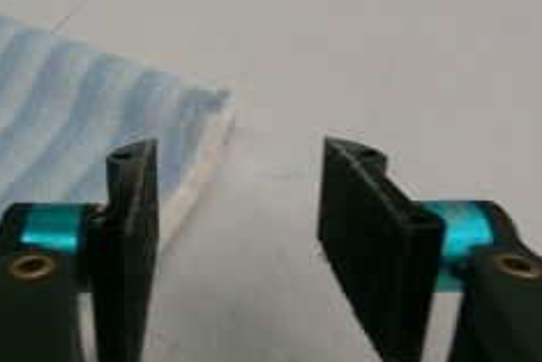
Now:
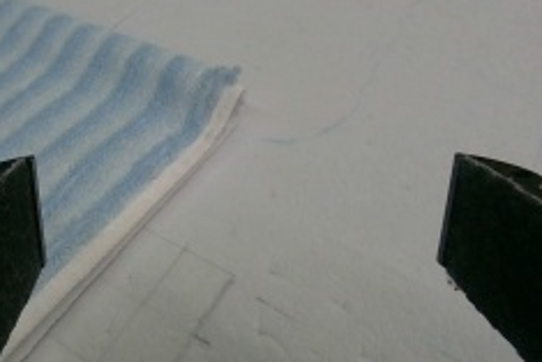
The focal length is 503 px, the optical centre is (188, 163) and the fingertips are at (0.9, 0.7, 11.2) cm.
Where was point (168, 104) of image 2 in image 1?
[137, 139]
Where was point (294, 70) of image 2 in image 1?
[292, 77]
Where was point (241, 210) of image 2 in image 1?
[242, 287]
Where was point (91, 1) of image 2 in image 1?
out of view
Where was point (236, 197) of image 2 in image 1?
[235, 268]
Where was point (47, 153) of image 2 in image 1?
out of view
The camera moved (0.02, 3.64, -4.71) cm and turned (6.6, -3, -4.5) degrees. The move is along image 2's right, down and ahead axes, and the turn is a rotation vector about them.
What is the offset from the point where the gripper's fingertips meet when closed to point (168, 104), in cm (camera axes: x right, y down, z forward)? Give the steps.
In image 1: (137, 139)
Lens distortion: small
With the camera's turn undone = (137, 139) rotated by (-6.6, 3, 4.5) degrees = (163, 194)
Parallax in y = 194 - 104 = 90 px
Pixels from centre = 194 - 163 = 31 px
Depth = (focal length * move down - pixels from centre * move ahead) / parallax = (503 * 3.64 - 31 * (-4.71)) / 90 = (1830.92 - (-146.01)) / 90 = 1976.93 / 90 = 22.0 cm
Right of the camera = (x - centre x) * depth / focal length = (168 - 188) * 22.0 / 503 = -0.9 cm
Down from the camera = (y - centre y) * depth / focal length = (104 - 163) * 22.0 / 503 = -2.6 cm
Offset = (right, down, depth) - fingertips = (-0.9, -2.6, 22.0) - (0.9, 0.7, 11.2) = (-1.8, -3.3, 10.8) cm
Is that point where the fingertips would close? no
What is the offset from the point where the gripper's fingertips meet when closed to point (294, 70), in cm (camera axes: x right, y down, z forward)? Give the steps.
In image 1: (292, 77)
Lens distortion: small
With the camera's turn undone = (292, 77) rotated by (-6.6, 3, 4.5) degrees = (323, 144)
Parallax in y = 144 - 70 = 74 px
Pixels from centre = 144 - 163 = -19 px
Depth = (focal length * move down - pixels from centre * move ahead) / parallax = (503 * 3.64 - (-19) * (-4.71)) / 74 = (1830.92 - 89.49) / 74 = 1741.43 / 74 = 23.5 cm
Right of the camera = (x - centre x) * depth / focal length = (294 - 188) * 23.5 / 503 = 5.0 cm
Down from the camera = (y - centre y) * depth / focal length = (70 - 163) * 23.5 / 503 = -4.3 cm
Offset = (right, down, depth) - fingertips = (5.0, -4.3, 23.5) - (0.9, 0.7, 11.2) = (4.1, -5.0, 12.3) cm
Is that point where the fingertips would close? no
